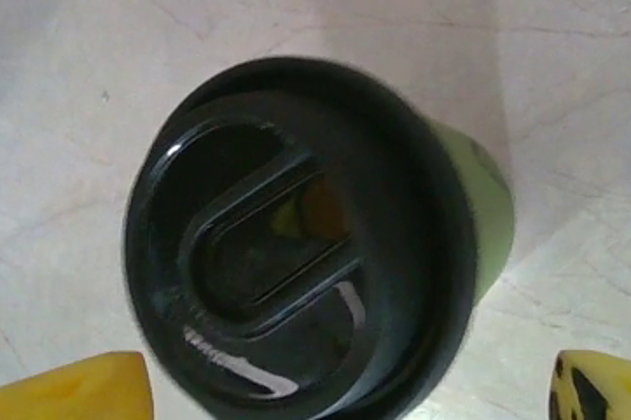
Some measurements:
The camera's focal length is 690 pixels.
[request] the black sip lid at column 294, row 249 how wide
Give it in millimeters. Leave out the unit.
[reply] 82
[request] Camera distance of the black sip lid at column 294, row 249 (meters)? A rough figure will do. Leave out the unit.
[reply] 0.15
